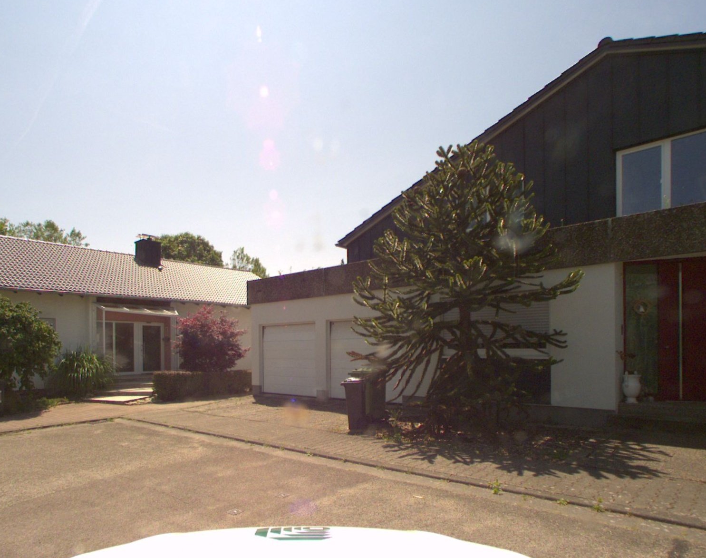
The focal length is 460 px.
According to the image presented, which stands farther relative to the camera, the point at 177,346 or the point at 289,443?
the point at 177,346

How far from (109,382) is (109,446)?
8.23 metres

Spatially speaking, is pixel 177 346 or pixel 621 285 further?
pixel 177 346

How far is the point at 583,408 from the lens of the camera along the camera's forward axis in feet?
28.8

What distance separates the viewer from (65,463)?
18.6ft

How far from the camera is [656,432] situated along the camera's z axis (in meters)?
7.71

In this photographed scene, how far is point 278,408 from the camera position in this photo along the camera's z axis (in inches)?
431

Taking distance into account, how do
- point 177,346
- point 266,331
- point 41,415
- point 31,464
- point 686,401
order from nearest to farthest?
point 31,464 < point 686,401 < point 41,415 < point 266,331 < point 177,346

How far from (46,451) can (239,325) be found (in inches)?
591

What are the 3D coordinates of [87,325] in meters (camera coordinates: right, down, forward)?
(-9.70, 1.58, 15.48)

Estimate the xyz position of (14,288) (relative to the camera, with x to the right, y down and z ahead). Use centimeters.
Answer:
(-1061, 22, 1315)

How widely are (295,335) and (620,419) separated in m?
8.06

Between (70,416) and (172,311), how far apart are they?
336 inches

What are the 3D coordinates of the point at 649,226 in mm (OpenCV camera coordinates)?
(4692, -761, 8539)

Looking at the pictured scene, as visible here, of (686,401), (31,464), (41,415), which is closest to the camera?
(31,464)

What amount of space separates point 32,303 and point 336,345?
10.5 metres

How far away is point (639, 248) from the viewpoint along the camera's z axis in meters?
8.61

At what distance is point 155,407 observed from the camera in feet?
39.4

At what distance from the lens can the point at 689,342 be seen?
897cm

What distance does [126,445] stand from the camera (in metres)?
6.94

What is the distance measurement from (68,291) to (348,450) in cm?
1263

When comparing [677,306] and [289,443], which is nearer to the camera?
[289,443]

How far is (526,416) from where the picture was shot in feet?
25.9
